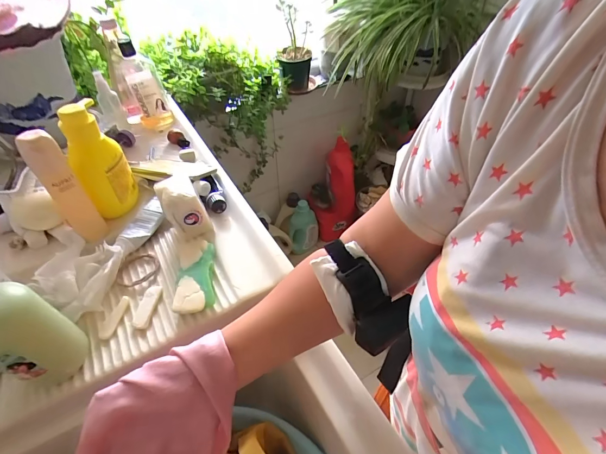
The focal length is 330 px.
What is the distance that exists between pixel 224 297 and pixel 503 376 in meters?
0.326

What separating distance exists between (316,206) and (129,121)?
1.012 meters

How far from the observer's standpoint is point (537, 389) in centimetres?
18.7

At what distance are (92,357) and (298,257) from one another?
1385mm

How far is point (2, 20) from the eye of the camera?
0.526m

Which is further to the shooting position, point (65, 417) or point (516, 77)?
point (65, 417)

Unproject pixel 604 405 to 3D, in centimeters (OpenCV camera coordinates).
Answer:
(14.7, 8.7, 16.2)

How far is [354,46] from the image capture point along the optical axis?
121.6 centimetres

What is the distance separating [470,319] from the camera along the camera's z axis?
220 mm

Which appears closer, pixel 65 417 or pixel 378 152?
pixel 65 417

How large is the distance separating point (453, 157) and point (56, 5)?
708mm

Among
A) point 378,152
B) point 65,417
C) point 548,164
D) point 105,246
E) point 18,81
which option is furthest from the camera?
point 378,152

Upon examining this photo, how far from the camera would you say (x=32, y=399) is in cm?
36.2

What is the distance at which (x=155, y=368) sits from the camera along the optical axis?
31.7 centimetres

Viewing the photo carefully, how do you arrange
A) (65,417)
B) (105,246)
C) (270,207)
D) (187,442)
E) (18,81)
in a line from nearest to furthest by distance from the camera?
1. (187,442)
2. (65,417)
3. (105,246)
4. (18,81)
5. (270,207)

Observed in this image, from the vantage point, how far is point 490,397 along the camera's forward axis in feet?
0.678

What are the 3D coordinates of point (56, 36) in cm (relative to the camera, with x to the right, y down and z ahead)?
(-45.4, -35.0, 61.0)

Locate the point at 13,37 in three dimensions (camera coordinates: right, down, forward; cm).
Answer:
(-50.9, -33.4, 58.3)

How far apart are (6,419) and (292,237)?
55.11 inches

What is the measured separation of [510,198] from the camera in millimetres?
198

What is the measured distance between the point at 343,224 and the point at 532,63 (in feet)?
5.497

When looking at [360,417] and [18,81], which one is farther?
[18,81]

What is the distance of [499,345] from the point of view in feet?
0.669
